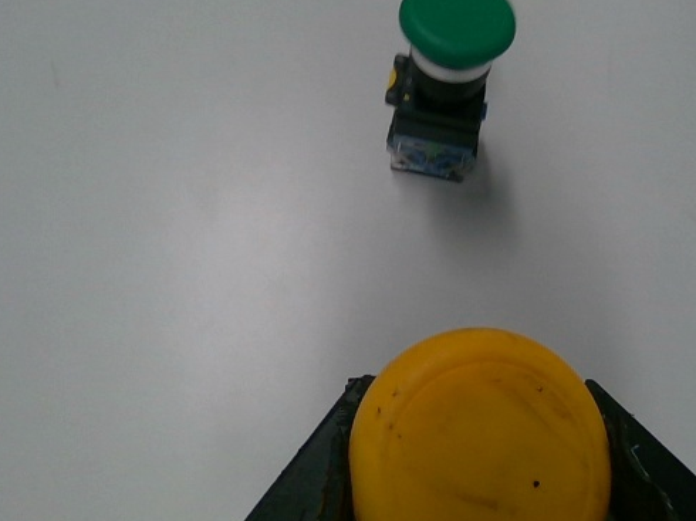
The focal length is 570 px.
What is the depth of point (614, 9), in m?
0.28
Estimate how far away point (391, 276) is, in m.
0.22
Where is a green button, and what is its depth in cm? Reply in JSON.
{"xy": [458, 17], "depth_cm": 17.1}
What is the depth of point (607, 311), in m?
0.22
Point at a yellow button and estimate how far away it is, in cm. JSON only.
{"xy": [479, 463], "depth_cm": 7.4}
